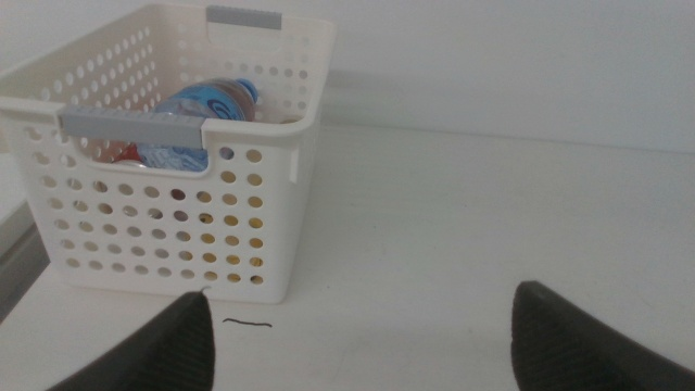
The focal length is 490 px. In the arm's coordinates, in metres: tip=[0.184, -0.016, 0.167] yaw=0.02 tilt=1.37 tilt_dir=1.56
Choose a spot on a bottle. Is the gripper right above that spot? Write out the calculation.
Bottle: at (220, 98)
Going straight down, the gripper lands: below the image
Offset right in the image ≈ -0.093 m
Offset up in the image ≈ 0.285 m
Image right, in the arm's axes = (cos(yaw), sin(yaw)) = (cos(0.02), sin(0.02)) = (1.000, 0.020)
Image up, in the arm's axes = (-sin(yaw), cos(yaw)) = (-0.020, 1.000)
Move = offset right × image right + offset up × image up = -0.093 × (1.000, 0.020) + 0.285 × (-0.020, 1.000) = (-0.099, 0.283) m
Target = tip + move = (0.184, -0.016) + (-0.099, 0.283) = (0.085, 0.267) m
Length of the move = √((-0.099)² + 0.283²) = 0.300 m
Lined up (within 0.02 m)? 0.300 ≥ 0.02, so no
